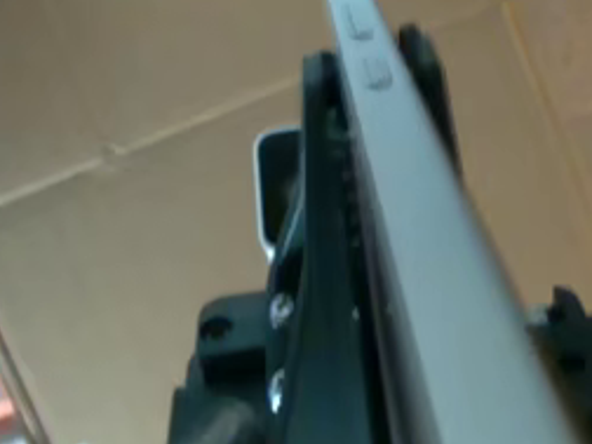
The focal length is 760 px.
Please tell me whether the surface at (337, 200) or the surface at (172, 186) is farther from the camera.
The surface at (172, 186).

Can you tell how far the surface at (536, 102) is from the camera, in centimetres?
~73 cm.

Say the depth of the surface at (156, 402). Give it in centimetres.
~78 cm.

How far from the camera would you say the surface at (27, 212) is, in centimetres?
~78 cm.

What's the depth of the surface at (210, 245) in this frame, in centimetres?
~76 cm.

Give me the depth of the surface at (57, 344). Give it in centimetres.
~78 cm.

